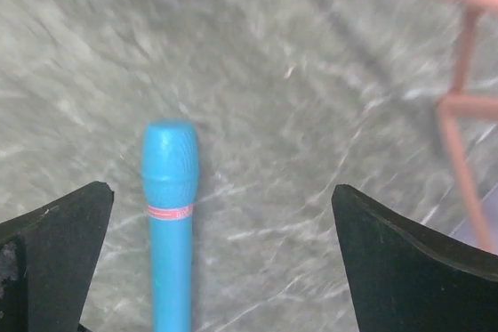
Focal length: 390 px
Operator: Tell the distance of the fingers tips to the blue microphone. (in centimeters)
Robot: 13.8 centimeters
